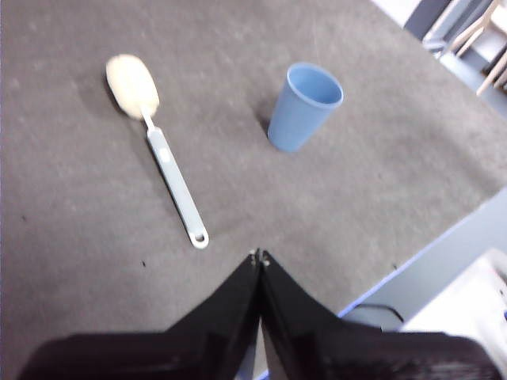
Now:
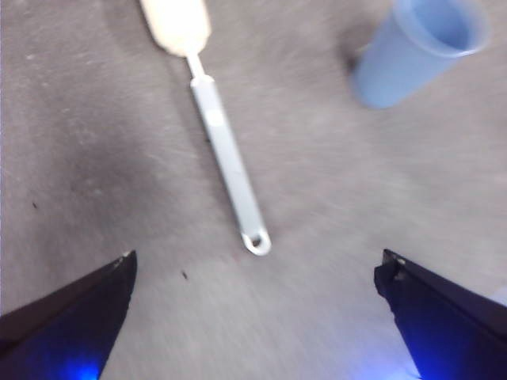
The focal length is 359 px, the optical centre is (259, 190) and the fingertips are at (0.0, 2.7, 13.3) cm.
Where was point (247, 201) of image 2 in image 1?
[192, 211]
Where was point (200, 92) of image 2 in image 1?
[152, 139]
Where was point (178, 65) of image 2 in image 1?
[136, 124]
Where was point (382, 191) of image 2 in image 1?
[292, 205]
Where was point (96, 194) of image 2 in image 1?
[72, 210]
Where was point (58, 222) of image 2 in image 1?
[42, 228]
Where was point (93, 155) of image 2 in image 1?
[70, 184]
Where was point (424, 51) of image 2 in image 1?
[308, 103]
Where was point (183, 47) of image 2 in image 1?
[140, 109]
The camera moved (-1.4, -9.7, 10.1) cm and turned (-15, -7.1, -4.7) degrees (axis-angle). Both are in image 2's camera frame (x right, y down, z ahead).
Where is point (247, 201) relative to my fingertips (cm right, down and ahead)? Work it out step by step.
Match in image 1: (192, 211)
Lens distortion: small
With the camera's turn undone = (192, 211) rotated by (15, 7.1, 4.7) degrees = (239, 113)
Parallax in y = 113 - 201 = -88 px
Pixels from centre = 113 - 190 = -77 px
Depth = (focal length * move down - pixels from centre * move ahead) / parallax = (359 * (-9.7) - (-77) * 10.1) / (-88) = (-3482.3 - (-777.7)) / (-88) = -2704.6 / (-88) = 30.7 cm
Right of the camera = (x - centre x) * depth / focal length = (247 - 259) * 30.7 / 359 = -1.0 cm
Down from the camera = (y - centre y) * depth / focal length = (201 - 190) * 30.7 / 359 = 0.9 cm
From the fingertips = (right, down, depth) - fingertips = (-1.0, 0.9, 30.7) - (0.0, 2.7, 13.3) = (-1.0, -1.8, 17.4) cm
Is that point where the fingertips would close? no
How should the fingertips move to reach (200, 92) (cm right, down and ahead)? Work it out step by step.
Match in image 1: (152, 139)
Lens distortion: small
With the camera's turn undone = (152, 139) rotated by (15, 7.1, 4.7) degrees = (201, 33)
Parallax in y = 33 - 92 = -59 px
Pixels from centre = 33 - 190 = -157 px
Depth = (focal length * move down - pixels from centre * move ahead) / parallax = (359 * (-9.7) - (-157) * 10.1) / (-59) = (-3482.3 - (-1585.7)) / (-59) = -1896.6 / (-59) = 32.1 cm
Right of the camera = (x - centre x) * depth / focal length = (200 - 259) * 32.1 / 359 = -5.3 cm
Down from the camera = (y - centre y) * depth / focal length = (92 - 190) * 32.1 / 359 = -8.8 cm
From the fingertips = (right, down, depth) - fingertips = (-5.3, -8.8, 32.1) - (0.0, 2.7, 13.3) = (-5.3, -11.5, 18.8) cm
Is that point where the fingertips would close? no
